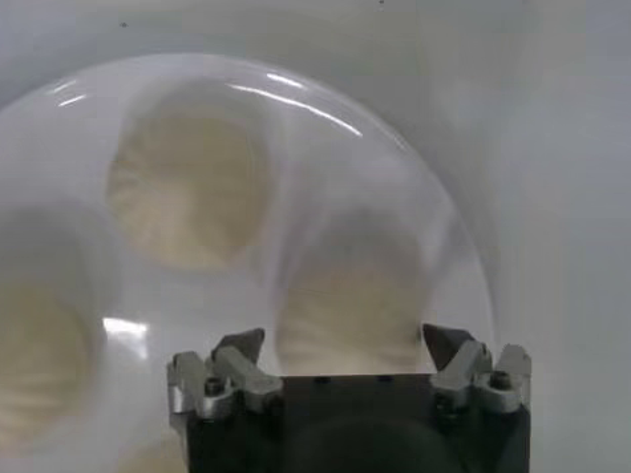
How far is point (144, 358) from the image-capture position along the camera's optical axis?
24.3 centimetres

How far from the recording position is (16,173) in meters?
0.227

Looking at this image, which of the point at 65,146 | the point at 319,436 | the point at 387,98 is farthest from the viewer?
the point at 387,98

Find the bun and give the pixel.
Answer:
[352,303]

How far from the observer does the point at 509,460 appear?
4.84 inches

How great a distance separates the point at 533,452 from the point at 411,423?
0.590 feet

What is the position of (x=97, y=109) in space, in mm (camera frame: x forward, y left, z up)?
(230, 112, 65)

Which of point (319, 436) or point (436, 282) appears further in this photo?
point (436, 282)

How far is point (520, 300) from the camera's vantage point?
266mm

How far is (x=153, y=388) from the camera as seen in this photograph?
0.243 m

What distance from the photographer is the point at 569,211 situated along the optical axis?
272 millimetres

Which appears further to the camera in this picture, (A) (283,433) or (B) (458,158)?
(B) (458,158)

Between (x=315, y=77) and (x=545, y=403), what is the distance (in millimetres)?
244

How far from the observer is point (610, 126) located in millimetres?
278

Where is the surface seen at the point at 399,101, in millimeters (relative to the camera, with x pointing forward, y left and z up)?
(267, -51, 82)

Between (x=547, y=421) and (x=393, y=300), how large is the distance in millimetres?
127

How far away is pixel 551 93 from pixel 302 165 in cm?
17.0

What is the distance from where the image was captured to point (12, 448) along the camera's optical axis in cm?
22.8
